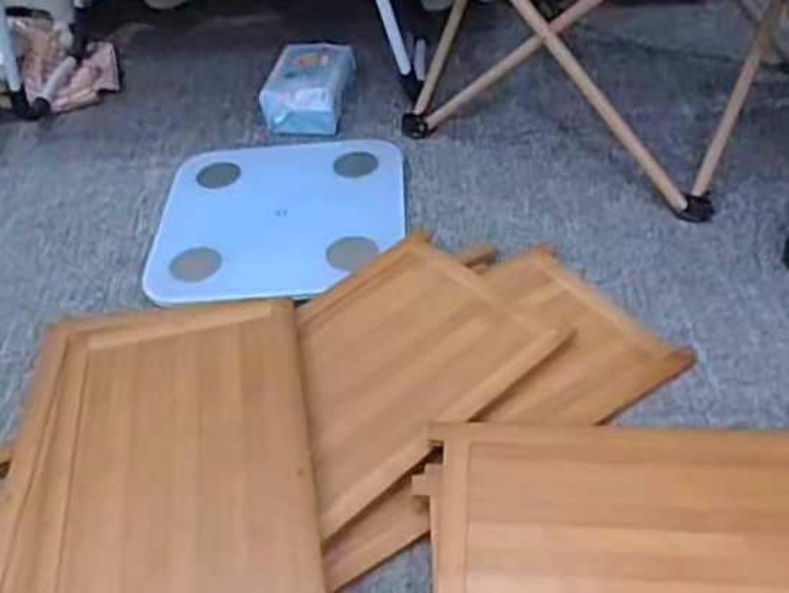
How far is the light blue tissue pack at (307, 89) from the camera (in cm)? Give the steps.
Edges: (261, 89), (346, 89)
True size ≈ 12.3 cm
Size in pixels = 346 - 261 = 85 px
Focal length ≈ 820 px
Depth = focal length * true size / size in pixels = 820 * 12.3 / 85 = 118.7 cm
